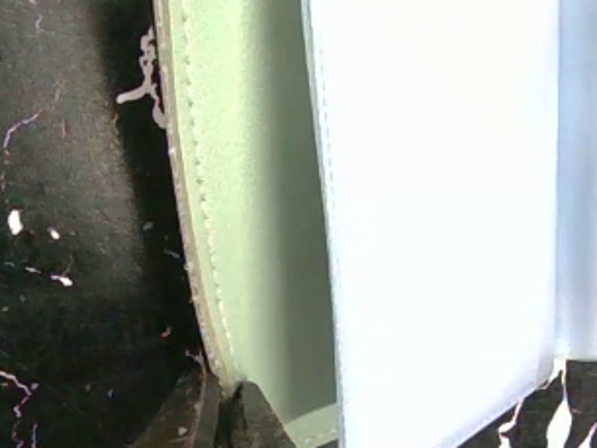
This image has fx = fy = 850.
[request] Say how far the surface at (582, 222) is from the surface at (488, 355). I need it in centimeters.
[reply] roughly 3.1 cm
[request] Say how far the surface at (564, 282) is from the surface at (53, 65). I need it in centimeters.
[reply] roughly 10.6 cm
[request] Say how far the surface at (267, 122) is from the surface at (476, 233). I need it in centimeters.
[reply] roughly 4.4 cm
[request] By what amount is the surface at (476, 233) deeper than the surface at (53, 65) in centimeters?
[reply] roughly 2.1 cm
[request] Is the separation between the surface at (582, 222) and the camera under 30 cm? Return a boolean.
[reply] true
